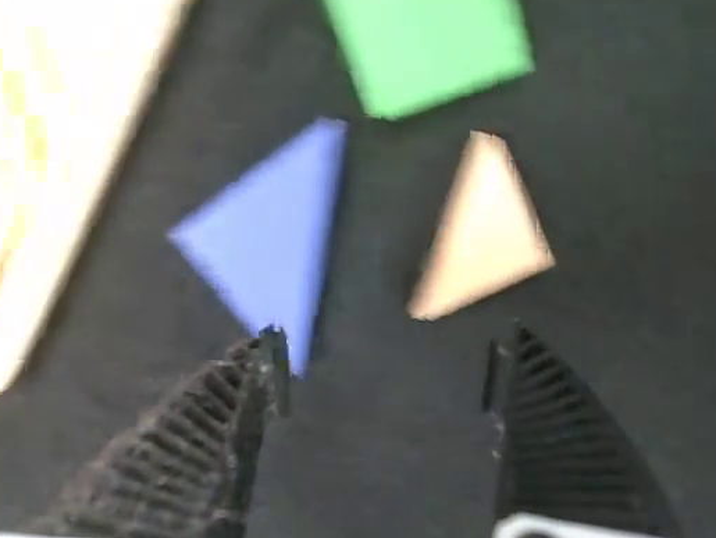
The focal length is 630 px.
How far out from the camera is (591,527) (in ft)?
0.271

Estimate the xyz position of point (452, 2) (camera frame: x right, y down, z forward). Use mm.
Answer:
(20, -58, 137)

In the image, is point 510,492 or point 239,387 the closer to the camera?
point 510,492

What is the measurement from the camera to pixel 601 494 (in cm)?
8.8

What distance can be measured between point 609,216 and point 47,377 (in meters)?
0.155

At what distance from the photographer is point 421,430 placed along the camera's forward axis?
0.185m

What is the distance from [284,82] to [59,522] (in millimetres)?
104

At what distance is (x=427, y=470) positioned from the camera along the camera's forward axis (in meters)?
0.189

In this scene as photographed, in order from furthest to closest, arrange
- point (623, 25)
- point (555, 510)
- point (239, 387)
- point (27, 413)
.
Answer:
point (27, 413), point (623, 25), point (239, 387), point (555, 510)

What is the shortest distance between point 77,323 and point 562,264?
12.9 centimetres

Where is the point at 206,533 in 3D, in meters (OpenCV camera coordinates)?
(-0.020, 0.035, 0.083)

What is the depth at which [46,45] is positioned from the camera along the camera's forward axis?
0.450 feet

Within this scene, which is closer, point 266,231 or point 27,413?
point 266,231

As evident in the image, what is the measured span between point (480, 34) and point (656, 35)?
0.150 ft

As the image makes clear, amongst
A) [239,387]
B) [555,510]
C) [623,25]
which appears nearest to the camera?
[555,510]

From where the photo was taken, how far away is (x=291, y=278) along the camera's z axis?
0.512 feet

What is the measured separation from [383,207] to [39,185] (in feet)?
0.273

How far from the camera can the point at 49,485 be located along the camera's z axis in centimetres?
18.0

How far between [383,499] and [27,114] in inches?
5.63

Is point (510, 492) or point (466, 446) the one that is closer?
point (510, 492)

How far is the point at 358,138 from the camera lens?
6.08 inches

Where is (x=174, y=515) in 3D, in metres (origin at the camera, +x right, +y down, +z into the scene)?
(-0.025, 0.033, 0.084)

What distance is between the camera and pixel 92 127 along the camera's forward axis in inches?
5.57
